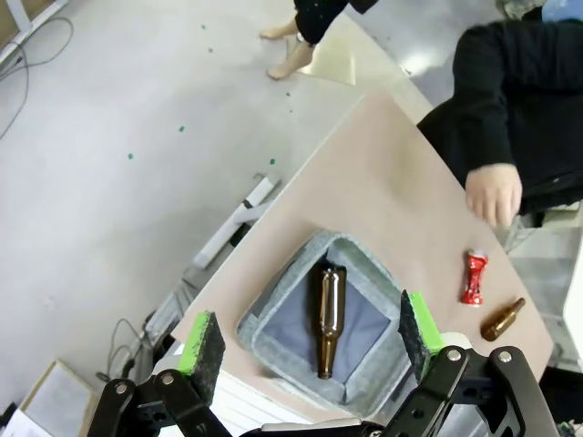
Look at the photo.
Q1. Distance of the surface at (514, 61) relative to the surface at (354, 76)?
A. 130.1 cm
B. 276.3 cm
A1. A.

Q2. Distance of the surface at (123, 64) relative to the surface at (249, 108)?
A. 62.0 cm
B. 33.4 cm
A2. A.

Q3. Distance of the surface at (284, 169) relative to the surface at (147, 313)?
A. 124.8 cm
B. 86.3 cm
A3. B.

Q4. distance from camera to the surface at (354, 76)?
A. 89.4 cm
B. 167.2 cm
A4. B.

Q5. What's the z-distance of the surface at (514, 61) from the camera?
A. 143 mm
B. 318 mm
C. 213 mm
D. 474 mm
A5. D.

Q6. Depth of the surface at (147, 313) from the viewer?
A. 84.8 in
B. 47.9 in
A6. B.

